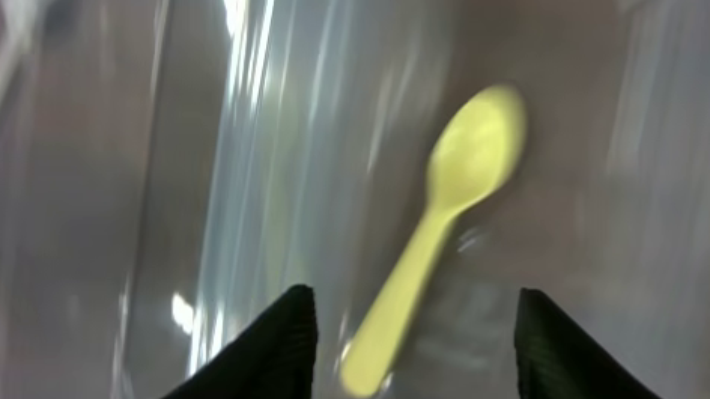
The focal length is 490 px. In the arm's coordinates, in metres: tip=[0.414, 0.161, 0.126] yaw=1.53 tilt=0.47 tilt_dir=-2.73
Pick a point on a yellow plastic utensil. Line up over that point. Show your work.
Yellow plastic utensil: at (477, 148)
Going straight down, the gripper lands at: (478, 205)
Offset right in the picture ≈ 0.001 m
Offset up in the picture ≈ 0.026 m
Picture right, in the arm's axes = (cos(yaw), sin(yaw)) = (cos(1.53), sin(1.53)) = (0.041, 0.999)
Picture up, in the arm's axes = (-sin(yaw), cos(yaw)) = (-0.999, 0.041)
Move = offset right · picture right + offset up · picture up = 0.001 · (0.041, 0.999) + 0.026 · (-0.999, 0.041) = (-0.026, 0.002) m
Target = tip + move = (0.414, 0.161) + (-0.026, 0.002) = (0.388, 0.163) m
Distance to move = √((-0.026)² + 0.002²) = 0.026 m
Lined up to begin with (within 0.02 m)? 0.026 ≥ 0.02, so no
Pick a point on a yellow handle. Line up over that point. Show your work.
Yellow handle: at (375, 345)
Going straight down, the gripper lands at: (478, 205)
Offset right in the picture ≈ -0.050 m
Offset up in the picture ≈ -0.071 m
Picture right, in the arm's axes = (cos(yaw), sin(yaw)) = (cos(1.53), sin(1.53)) = (0.041, 0.999)
Picture up, in the arm's axes = (-sin(yaw), cos(yaw)) = (-0.999, 0.041)
Move = offset right · picture right + offset up · picture up = -0.050 · (0.041, 0.999) + (-0.071) · (-0.999, 0.041) = (0.069, -0.053) m
Target = tip + move = (0.414, 0.161) + (0.069, -0.053) = (0.483, 0.108) m
Distance to move = √(0.069² + (-0.053)²) = 0.087 m
Lined up to begin with (within 0.02 m)? 0.087 ≥ 0.02, so no
